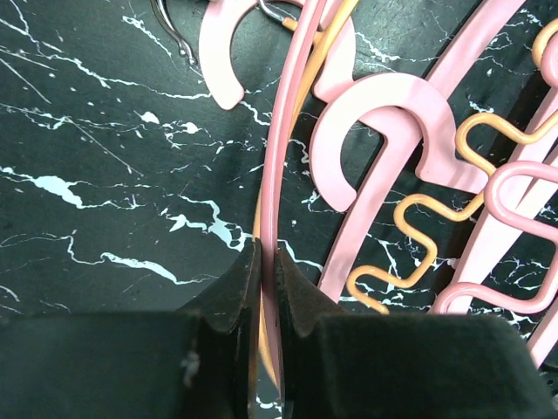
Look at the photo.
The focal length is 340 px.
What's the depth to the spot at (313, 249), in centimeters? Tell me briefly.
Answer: The distance from the camera to the spot at (313, 249) is 21.9 centimeters.
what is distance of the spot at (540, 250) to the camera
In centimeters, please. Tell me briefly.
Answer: The estimated depth of the spot at (540, 250) from the camera is 23.1 centimeters.
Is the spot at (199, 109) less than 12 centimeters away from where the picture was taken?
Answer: nope
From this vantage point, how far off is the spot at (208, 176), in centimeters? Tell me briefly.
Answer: The z-distance from the camera to the spot at (208, 176) is 19.7 centimeters.
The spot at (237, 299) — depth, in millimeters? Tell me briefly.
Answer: Measured from the camera, the spot at (237, 299) is 88 millimeters away.
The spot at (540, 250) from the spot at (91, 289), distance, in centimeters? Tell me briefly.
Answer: As the crow flies, the spot at (540, 250) to the spot at (91, 289) is 30.3 centimeters.
